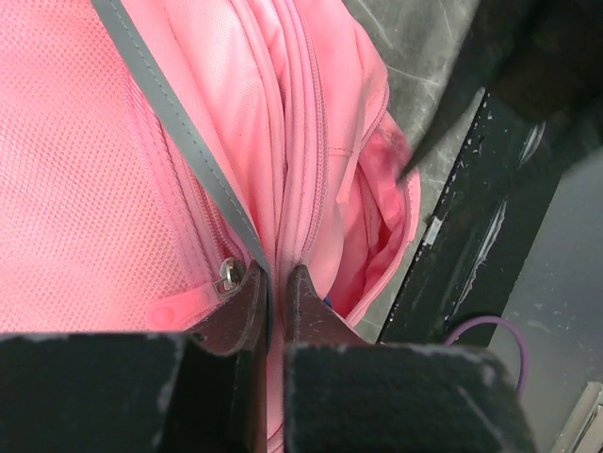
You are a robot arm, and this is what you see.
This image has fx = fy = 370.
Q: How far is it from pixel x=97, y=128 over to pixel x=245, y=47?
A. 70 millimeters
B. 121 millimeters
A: A
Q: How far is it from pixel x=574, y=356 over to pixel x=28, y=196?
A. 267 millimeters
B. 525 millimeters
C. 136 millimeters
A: B
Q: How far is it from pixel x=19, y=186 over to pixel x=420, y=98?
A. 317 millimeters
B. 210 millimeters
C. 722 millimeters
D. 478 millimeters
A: A
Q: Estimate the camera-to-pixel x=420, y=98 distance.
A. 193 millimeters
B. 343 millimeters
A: B
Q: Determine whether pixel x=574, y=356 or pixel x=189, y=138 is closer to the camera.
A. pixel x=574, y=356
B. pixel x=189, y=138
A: B
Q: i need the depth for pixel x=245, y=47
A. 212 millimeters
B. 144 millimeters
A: B
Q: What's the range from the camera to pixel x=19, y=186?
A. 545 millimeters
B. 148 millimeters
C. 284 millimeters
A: B
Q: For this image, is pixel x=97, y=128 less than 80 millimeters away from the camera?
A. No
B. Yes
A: A
